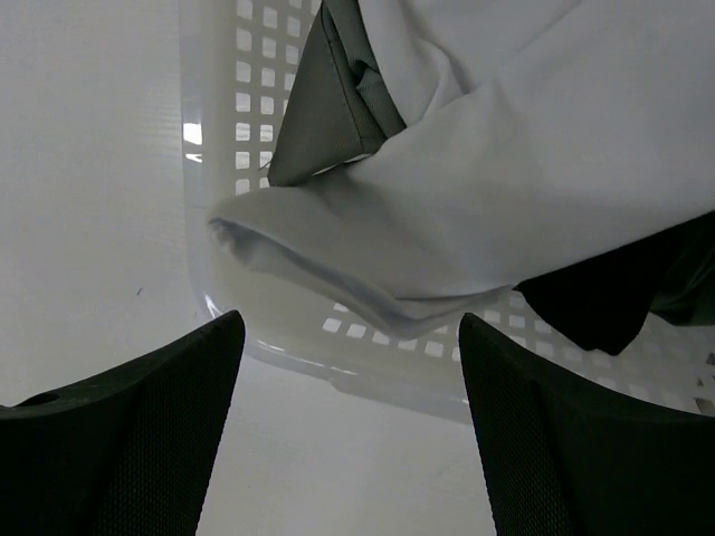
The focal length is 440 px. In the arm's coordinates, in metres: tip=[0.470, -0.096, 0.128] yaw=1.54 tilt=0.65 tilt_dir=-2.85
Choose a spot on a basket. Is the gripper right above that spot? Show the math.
Basket: pixel (241, 47)
Spot straight below the gripper: (361, 307)
Error right in the picture ≈ -0.047 m
Error up in the picture ≈ 0.093 m
Picture right, in the arm's axes = (cos(yaw), sin(yaw)) = (cos(1.54), sin(1.54)) = (0.031, 1.000)
Picture up, in the arm's axes = (-sin(yaw), cos(yaw)) = (-1.000, 0.031)
Move = error right × picture right + error up × picture up = -0.047 × (0.031, 1.000) + 0.093 × (-1.000, 0.031) = (-0.094, -0.044) m
Goal = tip + move = (0.470, -0.096) + (-0.094, -0.044) = (0.376, -0.140) m
Distance to move = √((-0.094)² + (-0.044)²) = 0.104 m
Lined up (within 0.02 m)? 0.104 ≥ 0.02, so no
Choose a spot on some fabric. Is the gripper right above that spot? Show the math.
Fabric: pixel (341, 114)
Spot straight below the gripper: (361, 307)
Error right in the picture ≈ -0.013 m
Error up in the picture ≈ 0.070 m
Picture right, in the arm's axes = (cos(yaw), sin(yaw)) = (cos(1.54), sin(1.54)) = (0.031, 1.000)
Picture up, in the arm's axes = (-sin(yaw), cos(yaw)) = (-1.000, 0.031)
Move = error right × picture right + error up × picture up = -0.013 × (0.031, 1.000) + 0.070 × (-1.000, 0.031) = (-0.070, -0.011) m
Goal = tip + move = (0.470, -0.096) + (-0.070, -0.011) = (0.400, -0.107) m
Distance to move = √((-0.070)² + (-0.011)²) = 0.071 m
Lined up (within 0.02 m)? 0.071 ≥ 0.02, so no
